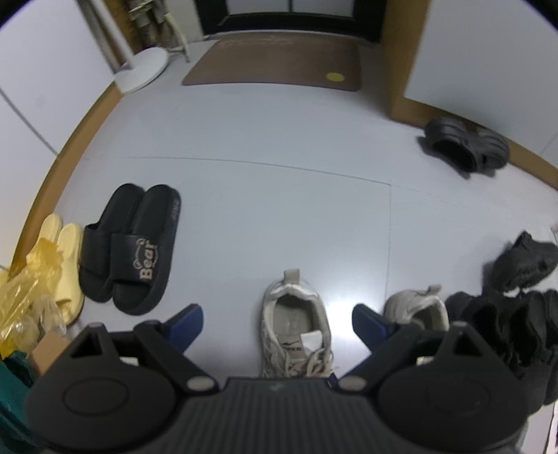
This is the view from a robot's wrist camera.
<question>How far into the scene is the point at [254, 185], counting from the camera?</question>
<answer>521 millimetres</answer>
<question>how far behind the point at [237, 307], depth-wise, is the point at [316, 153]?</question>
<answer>107 millimetres</answer>
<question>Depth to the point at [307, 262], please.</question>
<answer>456 millimetres</answer>
